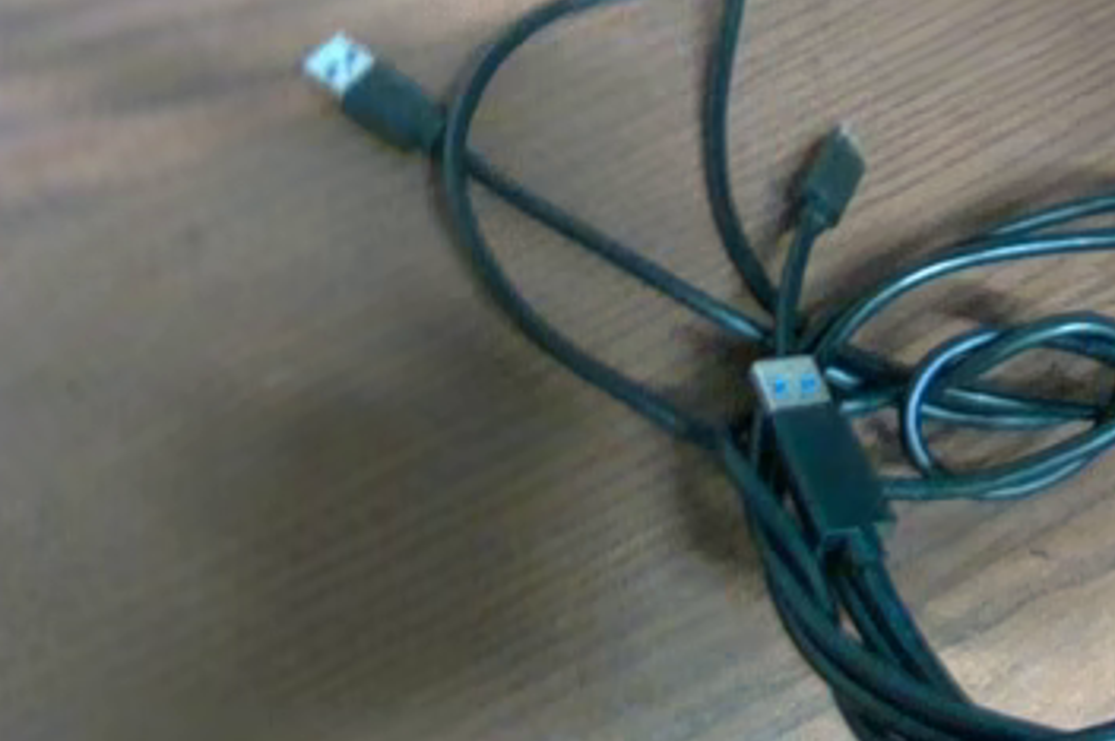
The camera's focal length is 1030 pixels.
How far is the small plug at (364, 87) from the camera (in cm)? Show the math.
Real span ≈ 3.4 cm
Opposite edges: (313, 52), (438, 138)
Span in pixels = √((438 − 313)² + (138 − 52)²) = 152 px
Distance from the camera = focal length × real span ÷ span in pixels = 1030 × 3.4 ÷ 152 = 23.0 cm
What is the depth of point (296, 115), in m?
0.22
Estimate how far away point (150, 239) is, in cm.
21.2
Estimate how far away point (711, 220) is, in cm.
23.0
